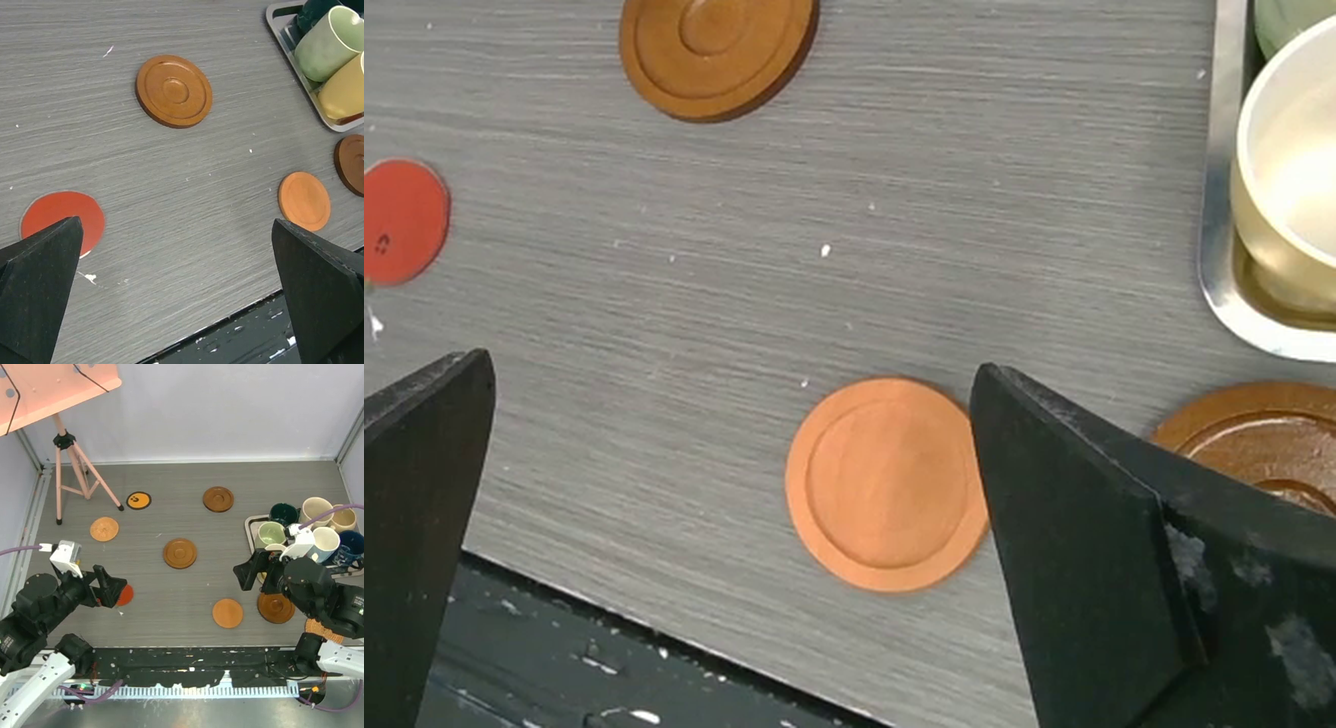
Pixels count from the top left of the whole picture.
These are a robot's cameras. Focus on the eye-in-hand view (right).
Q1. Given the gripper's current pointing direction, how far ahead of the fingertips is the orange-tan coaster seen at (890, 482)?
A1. 0.090 m

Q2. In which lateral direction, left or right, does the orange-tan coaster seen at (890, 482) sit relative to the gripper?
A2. right

